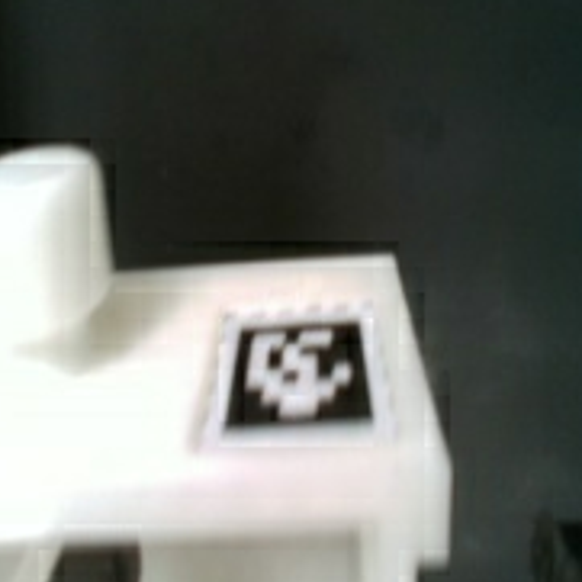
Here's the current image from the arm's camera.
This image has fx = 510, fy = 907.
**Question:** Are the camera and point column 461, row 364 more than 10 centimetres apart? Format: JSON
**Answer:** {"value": true}

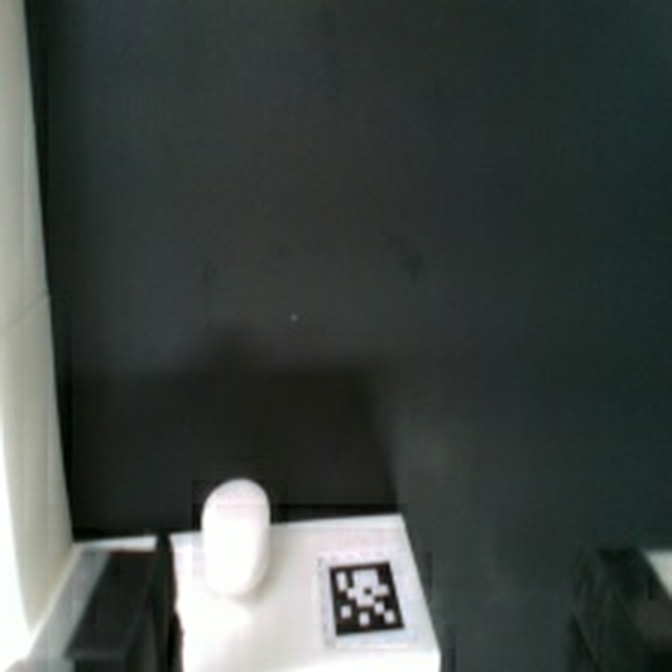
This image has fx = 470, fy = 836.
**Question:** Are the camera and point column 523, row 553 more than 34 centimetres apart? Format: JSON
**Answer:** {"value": false}

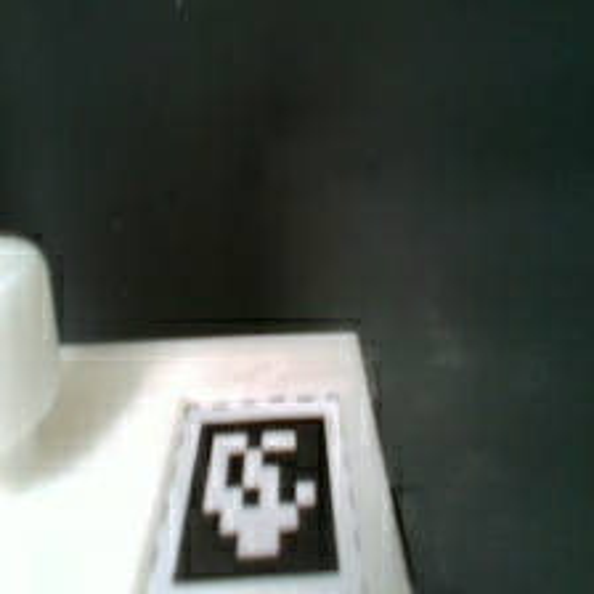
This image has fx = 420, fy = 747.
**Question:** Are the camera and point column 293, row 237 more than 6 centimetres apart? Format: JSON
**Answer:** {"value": true}

